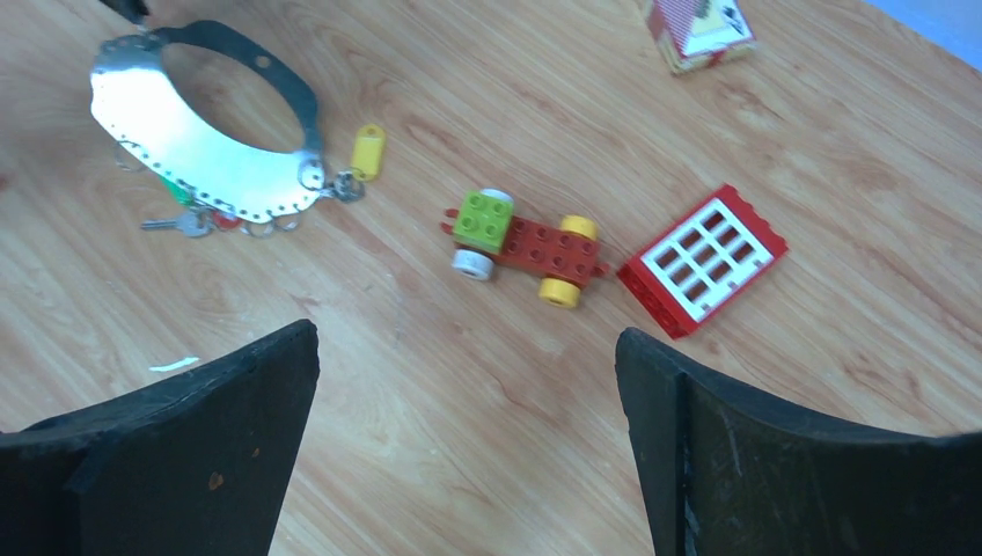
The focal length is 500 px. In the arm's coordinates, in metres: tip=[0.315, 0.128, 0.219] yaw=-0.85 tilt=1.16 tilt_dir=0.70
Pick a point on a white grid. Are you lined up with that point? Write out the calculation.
White grid: pixel (745, 269)
Spot straight below the gripper: (470, 381)
Error right in the picture ~ 0.184 m
Error up in the picture ~ 0.071 m
Picture right, in the arm's axes = (cos(yaw), sin(yaw)) = (cos(-0.85), sin(-0.85)) = (0.660, -0.751)
Picture up, in the arm's axes = (-sin(yaw), cos(yaw)) = (0.751, 0.660)
Move = error right * picture right + error up * picture up = 0.184 * (0.660, -0.751) + 0.071 * (0.751, 0.660) = (0.175, -0.091) m
Goal = tip + move = (0.315, 0.128) + (0.175, -0.091) = (0.490, 0.037) m
Length of the move = sqrt(0.175**2 + (-0.091)**2) = 0.197 m
Lined up (within 0.02 m)? 0.197 >= 0.02, so no
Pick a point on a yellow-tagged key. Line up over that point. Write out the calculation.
Yellow-tagged key: pixel (369, 139)
Spot straight below the gripper: (470, 381)
Error right in the picture ~ -0.080 m
Error up in the picture ~ 0.185 m
Picture right, in the arm's axes = (cos(yaw), sin(yaw)) = (cos(-0.85), sin(-0.85)) = (0.660, -0.751)
Picture up, in the arm's axes = (-sin(yaw), cos(yaw)) = (0.751, 0.660)
Move = error right * picture right + error up * picture up = -0.080 * (0.660, -0.751) + 0.185 * (0.751, 0.660) = (0.086, 0.182) m
Goal = tip + move = (0.315, 0.128) + (0.086, 0.182) = (0.401, 0.310) m
Length of the move = sqrt(0.086**2 + 0.182**2) = 0.201 m
Lined up to begin with (within 0.02 m)? 0.201 >= 0.02, so no
